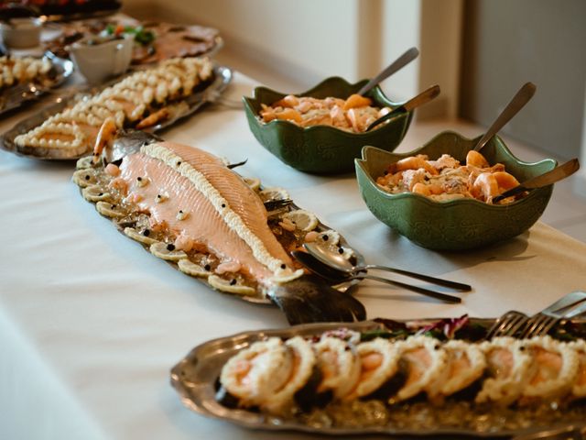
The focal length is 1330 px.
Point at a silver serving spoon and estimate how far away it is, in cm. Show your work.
Position in the image: (344, 276)
Endpoints: (293, 256), (460, 302)
Apparent span = sqrt((460 - 293)**2 + (302 - 256)**2) = 173 px
True span ~ 20.2 cm
Depth = focal length * true span / apparent span = 1330 * 20.2 / 173 = 155.3 cm
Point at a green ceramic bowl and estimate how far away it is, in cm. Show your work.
Position in the image: (460, 211)
Endpoints: (361, 192), (546, 203)
Apparent span = sqrt((546 - 361)**2 + (203 - 192)**2) = 185 px
True span ~ 22.5 cm
Depth = focal length * true span / apparent span = 1330 * 22.5 / 185 = 161.8 cm
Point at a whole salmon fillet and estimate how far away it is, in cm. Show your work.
Position in the image: (211, 226)
Endpoints: (90, 158), (362, 317)
Apparent span = sqrt((362 - 90)**2 + (317 - 158)**2) = 315 px
True span ~ 39.0 cm
Depth = focal length * true span / apparent span = 1330 * 39.0 / 315 = 164.7 cm
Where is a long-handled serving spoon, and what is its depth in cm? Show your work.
Position in the image: (352, 269)
Endpoints: (303, 247), (470, 289)
Apparent span = sqrt((470 - 303)**2 + (289 - 247)**2) = 172 px
True span ~ 20.2 cm
Depth = focal length * true span / apparent span = 1330 * 20.2 / 172 = 156.2 cm
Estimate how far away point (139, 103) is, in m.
2.151
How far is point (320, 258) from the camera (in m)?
1.559
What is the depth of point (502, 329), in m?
1.402
